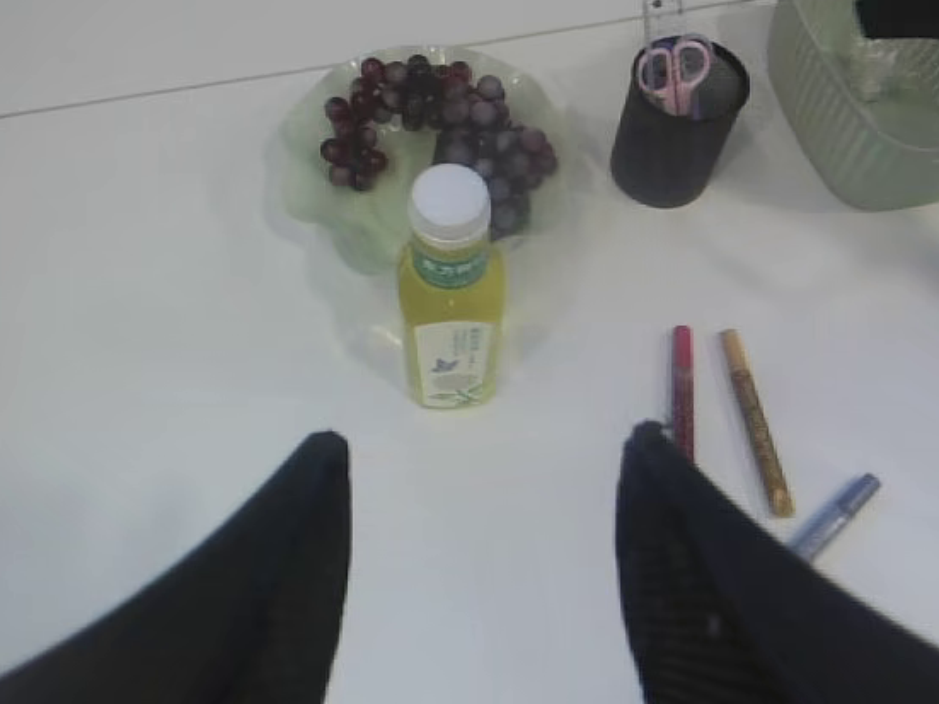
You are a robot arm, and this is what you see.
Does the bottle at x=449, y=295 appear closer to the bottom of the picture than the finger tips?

no

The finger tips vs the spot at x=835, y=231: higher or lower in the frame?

lower

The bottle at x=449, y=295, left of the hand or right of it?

left

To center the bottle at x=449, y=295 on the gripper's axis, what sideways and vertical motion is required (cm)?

1.5 cm to the left; 10.1 cm down

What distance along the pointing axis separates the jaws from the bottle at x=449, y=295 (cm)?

around 30.8 cm

